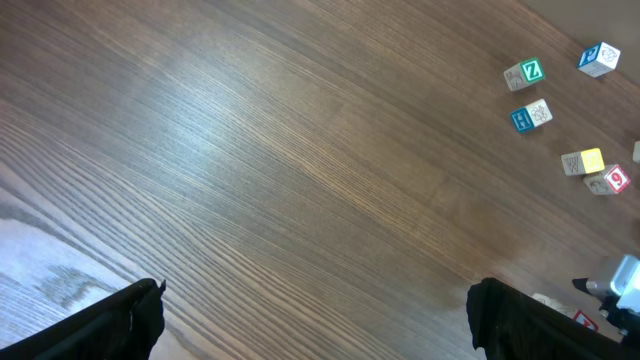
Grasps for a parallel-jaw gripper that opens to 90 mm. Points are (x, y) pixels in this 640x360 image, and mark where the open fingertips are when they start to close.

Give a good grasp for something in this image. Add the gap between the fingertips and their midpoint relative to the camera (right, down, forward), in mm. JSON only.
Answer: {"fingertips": [[504, 65], [534, 87]], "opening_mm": 53, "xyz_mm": [275, -144, 448]}

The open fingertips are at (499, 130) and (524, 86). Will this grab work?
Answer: No

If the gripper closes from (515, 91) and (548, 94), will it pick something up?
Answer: No

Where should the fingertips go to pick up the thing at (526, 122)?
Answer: [[509, 122], [543, 126]]

